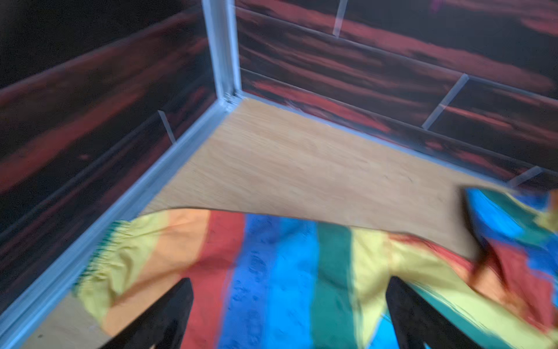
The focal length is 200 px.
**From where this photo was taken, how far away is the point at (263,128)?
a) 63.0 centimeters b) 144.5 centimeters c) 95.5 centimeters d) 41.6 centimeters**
d)

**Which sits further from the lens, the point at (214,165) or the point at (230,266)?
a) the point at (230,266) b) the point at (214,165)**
b)

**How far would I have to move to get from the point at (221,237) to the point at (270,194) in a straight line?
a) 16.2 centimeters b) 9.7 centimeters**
b)

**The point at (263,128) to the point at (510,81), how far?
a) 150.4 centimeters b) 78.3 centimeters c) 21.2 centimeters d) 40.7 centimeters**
d)

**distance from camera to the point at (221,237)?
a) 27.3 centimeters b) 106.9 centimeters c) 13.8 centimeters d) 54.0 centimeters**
a)

